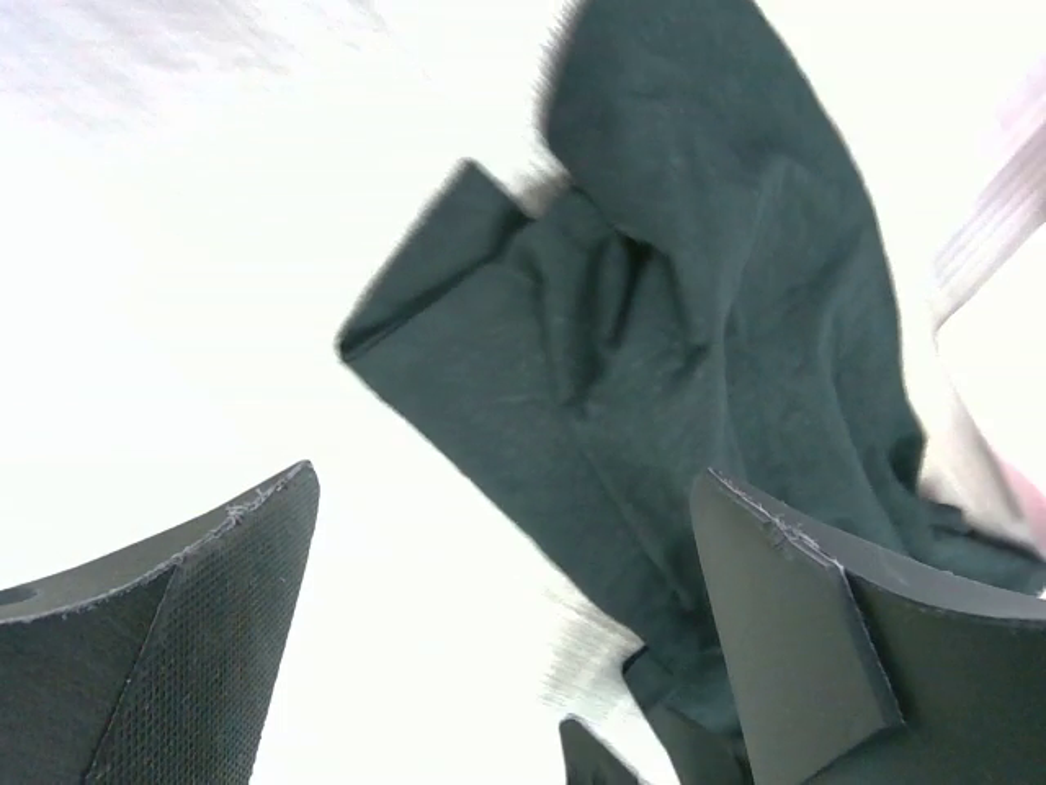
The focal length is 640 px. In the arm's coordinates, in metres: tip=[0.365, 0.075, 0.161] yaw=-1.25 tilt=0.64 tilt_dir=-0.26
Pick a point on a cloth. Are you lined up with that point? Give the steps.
Cloth: at (692, 318)
Where the gripper would land if lowered vertically: (385, 329)
Offset right in the image ≈ 0.136 m
Offset up in the image ≈ -0.001 m
Image right, in the arm's axes = (cos(yaw), sin(yaw)) = (cos(-1.25), sin(-1.25)) = (0.315, -0.949)
Image up, in the arm's axes = (-sin(yaw), cos(yaw)) = (0.949, 0.315)
Move = offset right × image right + offset up × image up = 0.136 × (0.315, -0.949) + (-0.001) × (0.949, 0.315) = (0.042, -0.129) m
New position = tip + move = (0.365, 0.075) + (0.042, -0.129) = (0.407, -0.054) m
Length of the move = √(0.042² + (-0.129)²) = 0.136 m
Lined up (within 0.02 m)? 0.136 ≥ 0.02, so no
